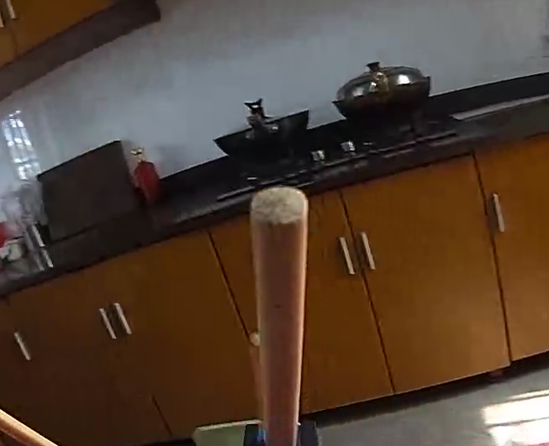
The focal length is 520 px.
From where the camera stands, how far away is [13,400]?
5.521ft

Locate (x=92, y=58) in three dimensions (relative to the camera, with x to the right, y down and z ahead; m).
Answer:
(-0.719, -0.683, 1.934)

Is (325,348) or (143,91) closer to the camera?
(325,348)

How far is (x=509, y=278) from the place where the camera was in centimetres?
137.7

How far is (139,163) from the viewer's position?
193.0 centimetres

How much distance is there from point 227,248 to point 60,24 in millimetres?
947

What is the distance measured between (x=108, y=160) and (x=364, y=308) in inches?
45.20

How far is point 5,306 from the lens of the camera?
1.580 m

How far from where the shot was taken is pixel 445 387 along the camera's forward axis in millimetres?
1543

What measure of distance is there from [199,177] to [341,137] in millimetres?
594

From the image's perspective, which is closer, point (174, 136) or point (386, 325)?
point (386, 325)

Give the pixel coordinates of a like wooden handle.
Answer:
(279, 311)

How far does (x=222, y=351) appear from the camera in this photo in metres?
1.525

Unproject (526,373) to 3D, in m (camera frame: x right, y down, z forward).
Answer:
(0.800, 0.450, 1.450)

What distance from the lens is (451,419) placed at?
1377mm

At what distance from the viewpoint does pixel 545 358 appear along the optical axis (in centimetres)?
148.3

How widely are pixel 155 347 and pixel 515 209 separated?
3.749 ft

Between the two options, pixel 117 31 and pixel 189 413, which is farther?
pixel 117 31
